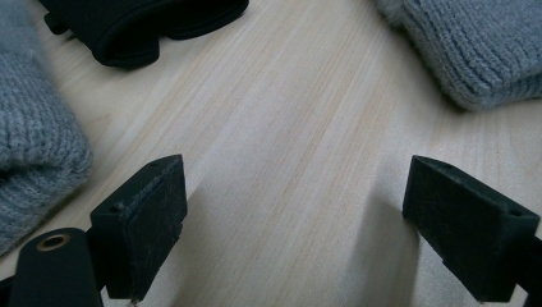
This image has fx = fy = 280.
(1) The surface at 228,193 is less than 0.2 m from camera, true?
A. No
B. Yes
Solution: B. Yes
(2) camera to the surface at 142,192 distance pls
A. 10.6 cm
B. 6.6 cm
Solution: B. 6.6 cm
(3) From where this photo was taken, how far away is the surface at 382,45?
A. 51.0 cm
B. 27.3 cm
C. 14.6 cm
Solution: C. 14.6 cm
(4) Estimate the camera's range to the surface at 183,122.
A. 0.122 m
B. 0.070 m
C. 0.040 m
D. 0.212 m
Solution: A. 0.122 m
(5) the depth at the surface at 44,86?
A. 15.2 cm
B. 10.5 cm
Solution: B. 10.5 cm
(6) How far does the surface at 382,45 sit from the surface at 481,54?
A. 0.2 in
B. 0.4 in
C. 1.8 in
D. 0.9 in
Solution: C. 1.8 in
